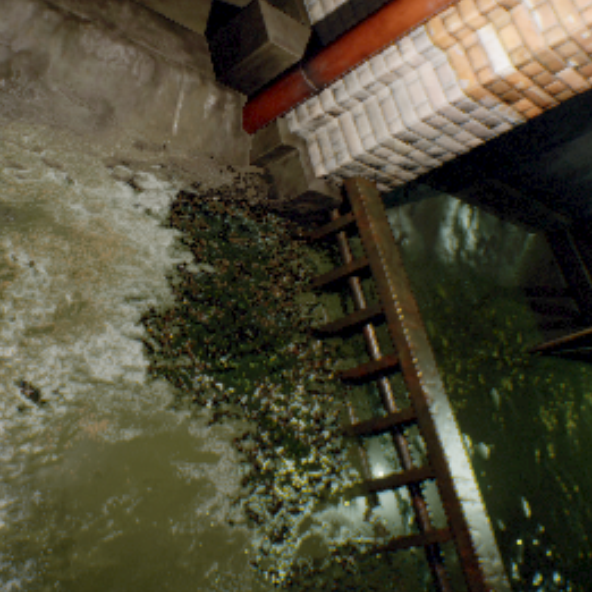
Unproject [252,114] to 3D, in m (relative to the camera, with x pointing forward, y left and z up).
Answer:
(4.41, 0.28, 1.13)

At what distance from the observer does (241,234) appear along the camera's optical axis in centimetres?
444

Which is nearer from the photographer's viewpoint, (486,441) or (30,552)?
(30,552)

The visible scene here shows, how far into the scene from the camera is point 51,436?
10.7 ft

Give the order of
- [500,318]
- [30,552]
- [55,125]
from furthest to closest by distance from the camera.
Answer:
[500,318] → [55,125] → [30,552]

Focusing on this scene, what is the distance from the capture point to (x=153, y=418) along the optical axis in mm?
3627

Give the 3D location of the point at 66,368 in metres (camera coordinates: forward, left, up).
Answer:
(3.42, 1.10, -0.34)

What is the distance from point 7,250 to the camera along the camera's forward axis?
3040 mm

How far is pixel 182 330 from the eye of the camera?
3.97m

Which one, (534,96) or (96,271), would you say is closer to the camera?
(96,271)

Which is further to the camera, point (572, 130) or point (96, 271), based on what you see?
point (572, 130)

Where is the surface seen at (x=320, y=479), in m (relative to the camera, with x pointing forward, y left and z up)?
(4.46, -0.10, -1.01)

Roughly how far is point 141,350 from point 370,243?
1577 mm

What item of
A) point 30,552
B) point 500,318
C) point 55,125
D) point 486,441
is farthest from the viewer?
point 500,318

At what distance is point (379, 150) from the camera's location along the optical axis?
4426 millimetres

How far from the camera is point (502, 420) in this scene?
675cm

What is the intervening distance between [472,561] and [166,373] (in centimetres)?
173

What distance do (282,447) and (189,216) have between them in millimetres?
1388

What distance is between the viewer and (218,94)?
14.0 feet

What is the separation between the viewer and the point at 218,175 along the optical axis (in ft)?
14.2

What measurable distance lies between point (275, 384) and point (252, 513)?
0.79m

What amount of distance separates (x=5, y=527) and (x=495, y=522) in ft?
12.9

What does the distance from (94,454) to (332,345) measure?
5.92 feet
